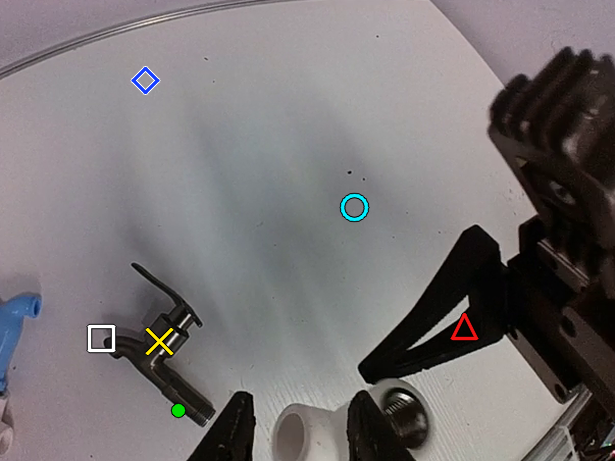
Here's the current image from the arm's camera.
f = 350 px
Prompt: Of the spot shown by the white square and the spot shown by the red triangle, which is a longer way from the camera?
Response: the spot shown by the white square

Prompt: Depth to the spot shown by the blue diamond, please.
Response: 0.354 m

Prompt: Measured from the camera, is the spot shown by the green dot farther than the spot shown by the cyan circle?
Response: no

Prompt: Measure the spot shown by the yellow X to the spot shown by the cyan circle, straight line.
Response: 0.224 m

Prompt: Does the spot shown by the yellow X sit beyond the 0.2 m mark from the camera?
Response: yes

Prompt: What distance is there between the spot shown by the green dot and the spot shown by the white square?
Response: 0.091 m

